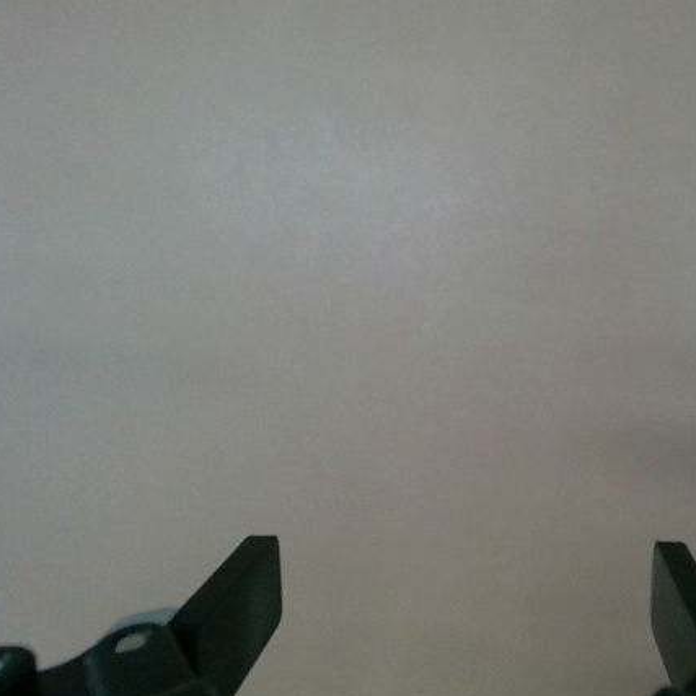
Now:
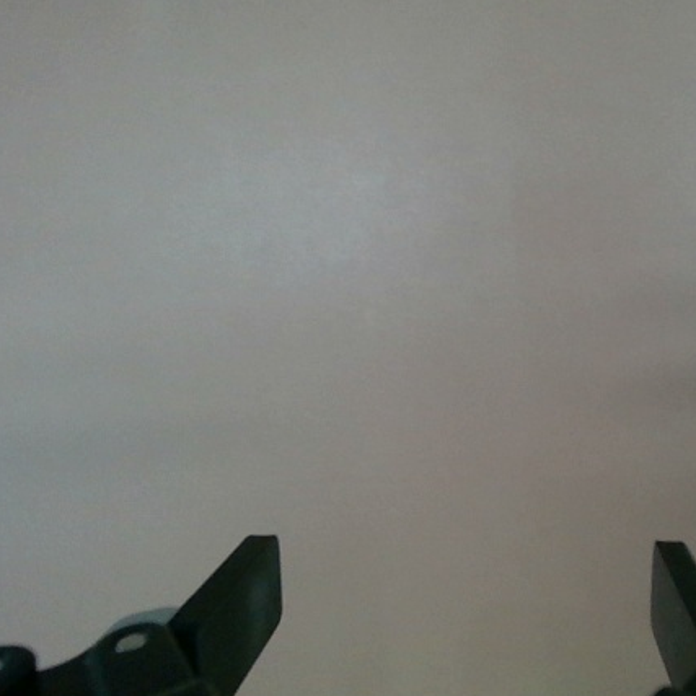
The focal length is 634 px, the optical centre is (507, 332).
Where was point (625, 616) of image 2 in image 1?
[610, 678]
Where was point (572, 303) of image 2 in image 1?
[629, 360]
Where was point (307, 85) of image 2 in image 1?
[418, 93]
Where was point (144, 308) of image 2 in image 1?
[206, 273]
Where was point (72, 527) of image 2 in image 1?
[82, 471]
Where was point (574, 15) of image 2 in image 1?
[693, 84]
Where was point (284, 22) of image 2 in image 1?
[411, 28]
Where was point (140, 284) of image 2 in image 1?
[209, 248]
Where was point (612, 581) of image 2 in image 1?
[605, 640]
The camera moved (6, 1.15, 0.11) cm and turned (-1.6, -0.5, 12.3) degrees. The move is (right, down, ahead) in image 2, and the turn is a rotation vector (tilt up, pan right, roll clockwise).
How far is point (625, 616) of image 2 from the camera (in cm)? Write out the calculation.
In image 1: (610, 678)
Lens distortion: small
Without the rotation = (610, 678) rotated by (1.6, 0.5, -12.3) degrees = (683, 626)
Parallax in x = 683 - 625 = 58 px
Pixels from centre = 683 - 507 = 176 px
Depth = (focal length · move right - pixels from centre · move ahead) / parallax = (634 · 6 - 176 · 0.11) / 58 = (3804 - 19.36) / 58 = 3784.64 / 58 = 65.3 cm
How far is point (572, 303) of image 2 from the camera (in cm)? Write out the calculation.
In image 1: (629, 360)
Lens distortion: small
Without the rotation = (629, 360) rotated by (1.6, 0.5, -12.3) degrees = (636, 315)
Parallax in x = 636 - 572 = 64 px
Pixels from centre = 636 - 507 = 129 px
Depth = (focal length · move right - pixels from centre · move ahead) / parallax = (634 · 6 - 129 · 0.11) / 64 = (3804 - 14.19) / 64 = 3789.81 / 64 = 59.2 cm
